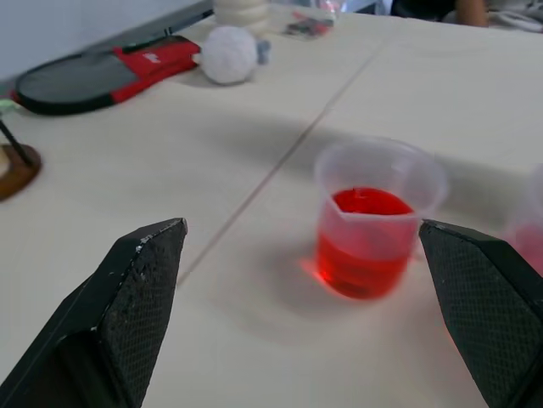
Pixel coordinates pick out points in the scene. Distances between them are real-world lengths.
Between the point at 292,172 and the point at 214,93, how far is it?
7.7 inches
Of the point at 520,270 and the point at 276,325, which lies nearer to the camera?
The point at 520,270
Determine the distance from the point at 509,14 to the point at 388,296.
42.5 inches
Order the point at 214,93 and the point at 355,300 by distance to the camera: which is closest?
The point at 355,300
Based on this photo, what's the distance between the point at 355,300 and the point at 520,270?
6.8 inches
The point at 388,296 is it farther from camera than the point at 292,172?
Nope
